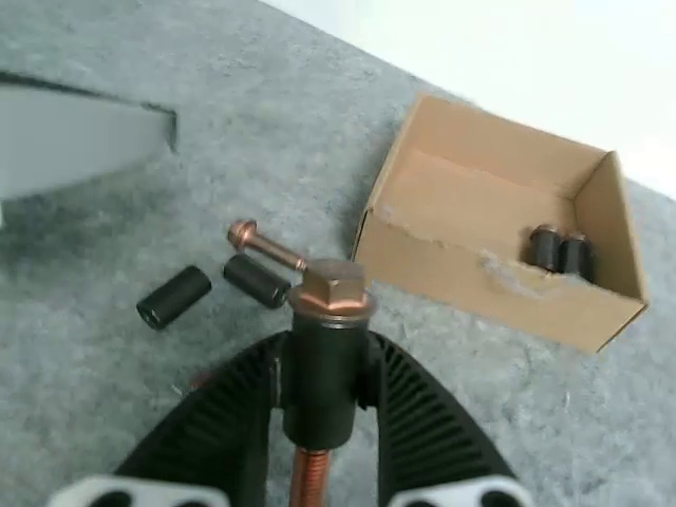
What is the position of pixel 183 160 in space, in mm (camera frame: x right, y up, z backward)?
(-115, 65, -328)

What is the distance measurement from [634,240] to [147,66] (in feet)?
1.28

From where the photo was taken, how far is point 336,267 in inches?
4.51

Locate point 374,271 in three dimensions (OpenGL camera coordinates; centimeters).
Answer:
(1.4, -1.0, -27.8)

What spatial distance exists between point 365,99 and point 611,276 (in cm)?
25.7

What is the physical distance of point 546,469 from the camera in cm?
22.0

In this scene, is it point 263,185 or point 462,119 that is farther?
point 462,119

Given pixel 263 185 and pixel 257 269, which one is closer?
pixel 257 269

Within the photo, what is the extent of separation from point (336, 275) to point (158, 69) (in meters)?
0.37

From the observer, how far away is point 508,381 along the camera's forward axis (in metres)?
0.25

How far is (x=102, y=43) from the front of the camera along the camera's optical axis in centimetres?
41.7

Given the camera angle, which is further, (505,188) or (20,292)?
(505,188)

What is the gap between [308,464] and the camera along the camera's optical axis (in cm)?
11.8

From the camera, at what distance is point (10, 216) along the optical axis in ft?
0.88

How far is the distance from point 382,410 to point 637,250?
229mm

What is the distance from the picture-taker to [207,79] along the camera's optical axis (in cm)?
40.7

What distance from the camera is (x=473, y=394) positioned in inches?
9.46
